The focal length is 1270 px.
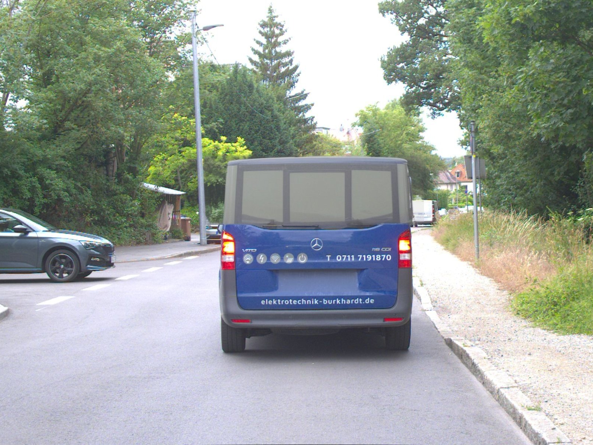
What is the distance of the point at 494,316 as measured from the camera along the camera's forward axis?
53.4 ft

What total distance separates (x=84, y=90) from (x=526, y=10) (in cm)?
1922

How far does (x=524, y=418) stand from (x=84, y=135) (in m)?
29.8

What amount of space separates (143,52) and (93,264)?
16.0 metres

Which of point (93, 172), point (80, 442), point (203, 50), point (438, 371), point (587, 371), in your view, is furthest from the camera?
point (203, 50)

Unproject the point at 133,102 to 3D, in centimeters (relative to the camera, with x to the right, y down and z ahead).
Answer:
(-490, -358, 3835)

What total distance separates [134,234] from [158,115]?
4549 millimetres

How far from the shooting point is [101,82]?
36.2m

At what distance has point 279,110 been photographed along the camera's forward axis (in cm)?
6749

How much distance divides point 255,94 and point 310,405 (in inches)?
2318

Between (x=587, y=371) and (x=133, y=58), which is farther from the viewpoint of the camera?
(x=133, y=58)

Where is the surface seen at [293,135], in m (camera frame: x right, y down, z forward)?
(-0.18, -4.67, 68.72)

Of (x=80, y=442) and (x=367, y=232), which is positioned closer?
(x=80, y=442)

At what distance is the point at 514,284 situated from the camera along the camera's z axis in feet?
66.5

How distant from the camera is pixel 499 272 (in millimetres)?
22800

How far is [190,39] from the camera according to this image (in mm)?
43517

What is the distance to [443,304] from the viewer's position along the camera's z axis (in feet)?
59.6

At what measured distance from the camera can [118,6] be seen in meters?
38.7

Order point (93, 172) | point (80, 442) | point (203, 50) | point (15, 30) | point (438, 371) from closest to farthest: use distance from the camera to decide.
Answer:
1. point (80, 442)
2. point (438, 371)
3. point (15, 30)
4. point (93, 172)
5. point (203, 50)

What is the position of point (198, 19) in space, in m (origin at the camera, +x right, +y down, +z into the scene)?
(-3.40, -6.98, 44.01)

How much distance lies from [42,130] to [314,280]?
1069 inches

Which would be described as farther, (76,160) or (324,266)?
(76,160)

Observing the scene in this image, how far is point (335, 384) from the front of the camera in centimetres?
1047
